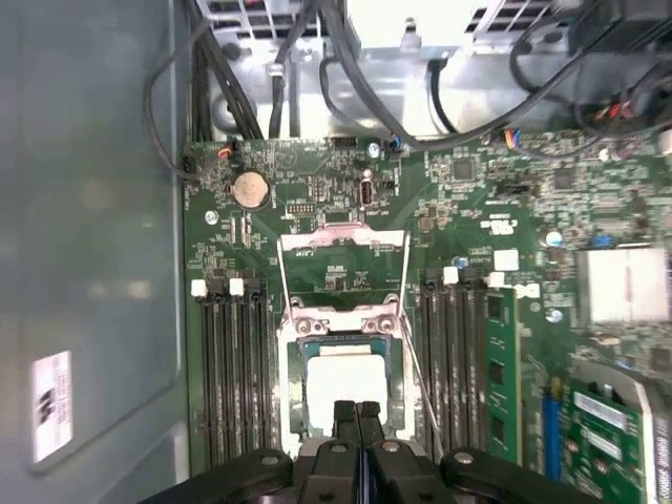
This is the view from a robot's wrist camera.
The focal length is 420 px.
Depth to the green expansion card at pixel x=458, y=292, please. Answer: about 234 mm
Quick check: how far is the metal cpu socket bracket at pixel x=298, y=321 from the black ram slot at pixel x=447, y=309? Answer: about 84 mm
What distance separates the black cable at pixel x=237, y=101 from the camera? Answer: about 251 mm
